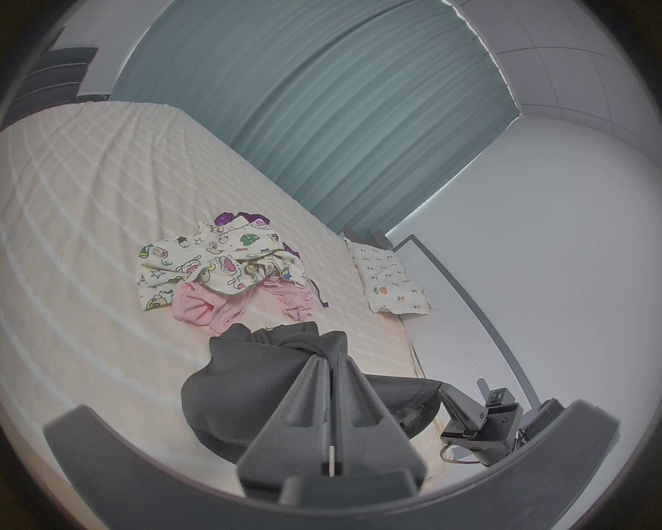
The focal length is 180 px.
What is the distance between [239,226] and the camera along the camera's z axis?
18.08 inches

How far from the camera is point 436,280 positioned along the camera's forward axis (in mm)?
1053

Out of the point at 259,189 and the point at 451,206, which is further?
the point at 451,206

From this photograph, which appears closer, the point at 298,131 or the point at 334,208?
the point at 298,131

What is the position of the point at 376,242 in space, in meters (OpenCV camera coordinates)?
(0.435, -0.213, 1.651)

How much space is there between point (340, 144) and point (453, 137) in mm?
1100

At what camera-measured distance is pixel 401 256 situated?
1402 mm

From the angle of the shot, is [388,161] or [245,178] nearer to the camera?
[245,178]

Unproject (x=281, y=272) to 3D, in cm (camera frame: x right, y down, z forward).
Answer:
(-12.2, 1.9, 43.8)

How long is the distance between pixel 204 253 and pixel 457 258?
1305 millimetres

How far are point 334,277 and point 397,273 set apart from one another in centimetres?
53.7

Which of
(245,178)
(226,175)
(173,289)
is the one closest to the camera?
(173,289)

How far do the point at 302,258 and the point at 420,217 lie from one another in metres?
1.328

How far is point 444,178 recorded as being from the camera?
1494mm

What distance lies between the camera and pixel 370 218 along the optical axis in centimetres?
172.1

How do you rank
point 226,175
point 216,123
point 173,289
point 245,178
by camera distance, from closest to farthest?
point 173,289, point 226,175, point 245,178, point 216,123

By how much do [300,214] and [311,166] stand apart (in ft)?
1.925

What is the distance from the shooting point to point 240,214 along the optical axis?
1.631ft

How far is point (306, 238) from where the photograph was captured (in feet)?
2.907

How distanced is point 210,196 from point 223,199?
53 millimetres

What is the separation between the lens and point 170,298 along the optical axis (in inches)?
9.35

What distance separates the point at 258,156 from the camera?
127.5cm

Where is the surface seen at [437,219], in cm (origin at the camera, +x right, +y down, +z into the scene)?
(91.2, -38.9, 135.9)
